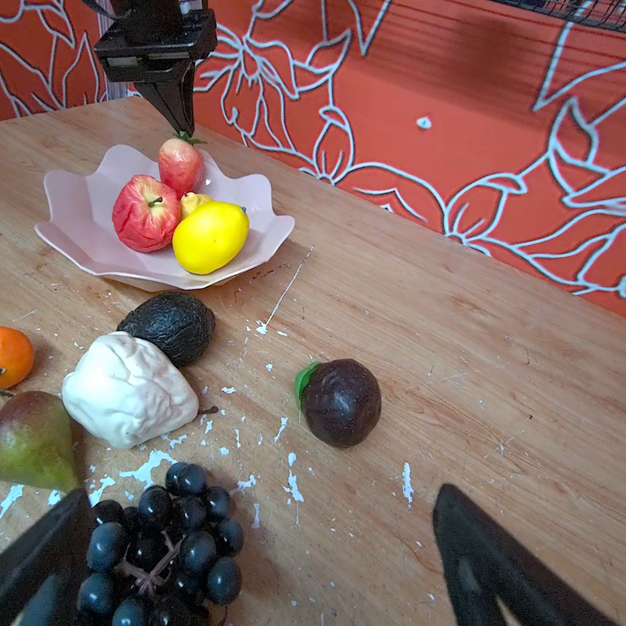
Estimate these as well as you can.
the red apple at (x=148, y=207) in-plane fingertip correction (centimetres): left 12, up 1
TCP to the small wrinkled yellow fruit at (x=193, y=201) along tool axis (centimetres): 34
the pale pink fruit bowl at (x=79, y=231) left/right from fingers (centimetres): left 19
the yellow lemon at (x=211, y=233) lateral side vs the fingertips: left
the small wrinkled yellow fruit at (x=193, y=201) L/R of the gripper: left
